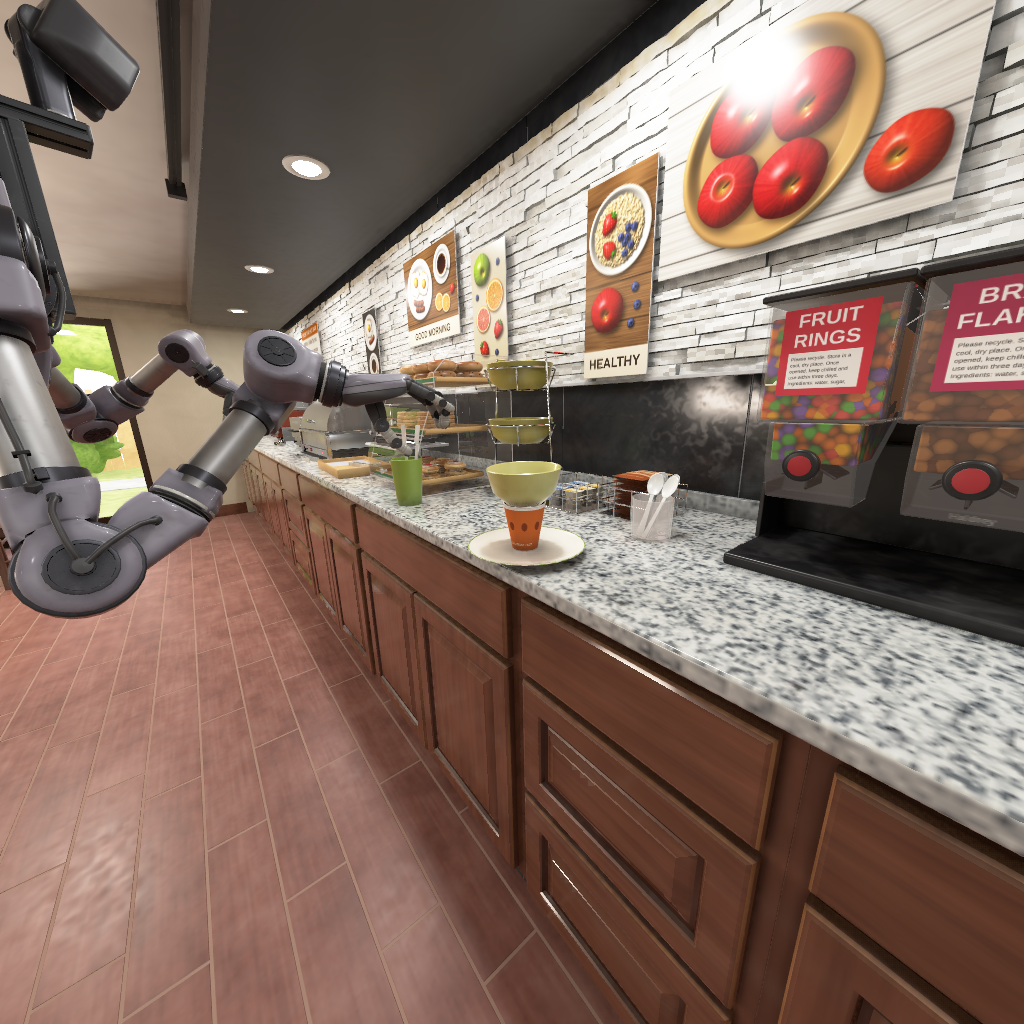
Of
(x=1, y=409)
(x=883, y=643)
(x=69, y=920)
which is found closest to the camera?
(x=1, y=409)

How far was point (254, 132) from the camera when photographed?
1363 millimetres

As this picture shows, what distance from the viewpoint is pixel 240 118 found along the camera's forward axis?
51.02 inches

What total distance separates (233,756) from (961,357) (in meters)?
2.099

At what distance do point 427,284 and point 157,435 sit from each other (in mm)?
4105

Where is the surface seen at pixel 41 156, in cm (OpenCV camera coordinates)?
(-200.8, -151.8, 172.8)

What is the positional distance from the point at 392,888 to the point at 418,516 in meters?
0.959

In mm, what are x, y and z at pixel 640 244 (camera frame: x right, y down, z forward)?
(336, -699, 1058)

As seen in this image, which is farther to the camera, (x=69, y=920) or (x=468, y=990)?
(x=69, y=920)

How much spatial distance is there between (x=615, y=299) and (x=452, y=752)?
1.356 m

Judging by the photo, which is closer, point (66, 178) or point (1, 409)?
point (1, 409)

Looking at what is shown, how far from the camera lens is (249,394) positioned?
1.834ft

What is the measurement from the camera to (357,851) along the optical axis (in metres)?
1.131

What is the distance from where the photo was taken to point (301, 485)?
2154 mm

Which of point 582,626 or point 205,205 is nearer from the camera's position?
point 582,626

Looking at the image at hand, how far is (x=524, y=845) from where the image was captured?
37.03 inches

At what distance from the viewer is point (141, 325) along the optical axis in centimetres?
405.2

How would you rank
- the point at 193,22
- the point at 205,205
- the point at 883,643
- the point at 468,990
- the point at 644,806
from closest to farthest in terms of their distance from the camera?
1. the point at 883,643
2. the point at 644,806
3. the point at 468,990
4. the point at 193,22
5. the point at 205,205

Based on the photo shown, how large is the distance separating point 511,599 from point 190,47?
1.908m

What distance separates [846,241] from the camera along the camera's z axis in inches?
30.14

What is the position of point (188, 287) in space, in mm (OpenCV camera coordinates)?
(-2729, -1894, 3415)

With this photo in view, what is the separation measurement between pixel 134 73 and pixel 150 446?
4.889 metres

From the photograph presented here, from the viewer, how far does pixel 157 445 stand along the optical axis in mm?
4296
